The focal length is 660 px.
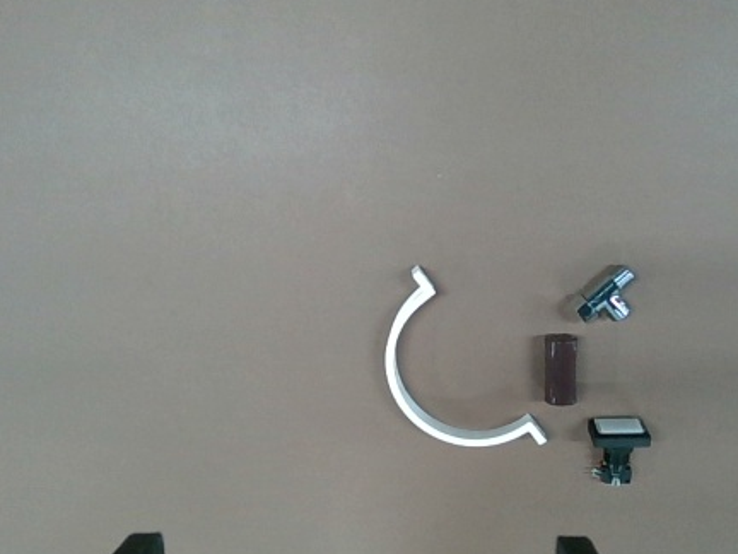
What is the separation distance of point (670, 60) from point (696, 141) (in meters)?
0.07

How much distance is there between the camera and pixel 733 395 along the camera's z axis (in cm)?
58.7

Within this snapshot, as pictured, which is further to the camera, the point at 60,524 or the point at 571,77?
the point at 60,524

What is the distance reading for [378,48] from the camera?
0.58 m

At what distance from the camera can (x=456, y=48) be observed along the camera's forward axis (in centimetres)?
57.6

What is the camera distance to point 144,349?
654mm

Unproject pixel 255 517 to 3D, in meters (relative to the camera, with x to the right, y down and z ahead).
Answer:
(-0.116, 0.245, 0.666)

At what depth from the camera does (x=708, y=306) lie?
57.9cm

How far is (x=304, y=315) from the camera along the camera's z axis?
0.63m

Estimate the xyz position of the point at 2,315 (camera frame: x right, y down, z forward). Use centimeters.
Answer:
(-36.1, 3.9, 66.7)

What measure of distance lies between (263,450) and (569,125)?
0.42 m

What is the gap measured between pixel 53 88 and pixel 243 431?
36.3cm

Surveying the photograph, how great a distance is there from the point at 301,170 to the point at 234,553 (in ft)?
1.30

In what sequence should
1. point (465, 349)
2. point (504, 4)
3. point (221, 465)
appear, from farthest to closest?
point (221, 465), point (465, 349), point (504, 4)

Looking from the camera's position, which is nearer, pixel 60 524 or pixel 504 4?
pixel 504 4

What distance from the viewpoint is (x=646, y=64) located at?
1.829ft

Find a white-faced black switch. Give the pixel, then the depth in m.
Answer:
(619, 435), 0.574 m

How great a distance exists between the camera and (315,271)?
620 mm
